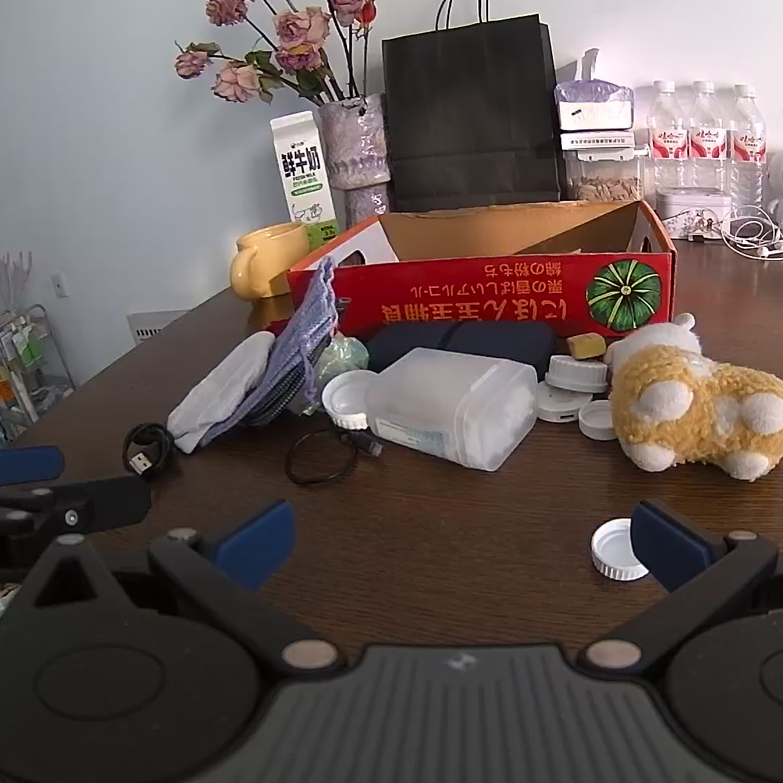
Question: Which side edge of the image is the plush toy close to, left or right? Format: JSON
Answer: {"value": "right"}

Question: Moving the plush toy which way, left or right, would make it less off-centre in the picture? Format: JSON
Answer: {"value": "left"}

